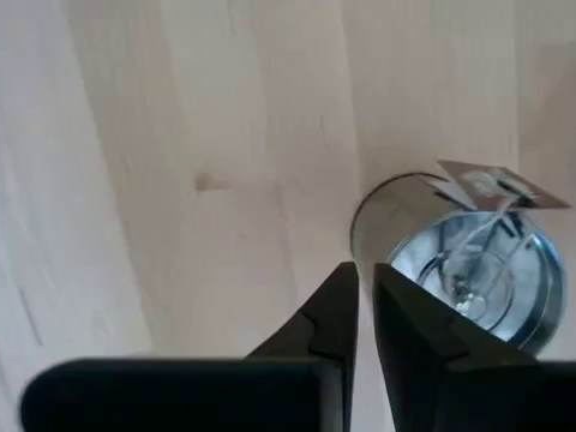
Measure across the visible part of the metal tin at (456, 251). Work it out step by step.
Real span ≈ 11.1 cm
Endpoints: (359, 208), (563, 299)
Span in pixels = √((563 − 359)² + (299 − 208)²) = 223 px
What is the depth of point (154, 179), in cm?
22.0
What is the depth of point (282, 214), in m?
0.228
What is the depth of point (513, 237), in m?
0.144
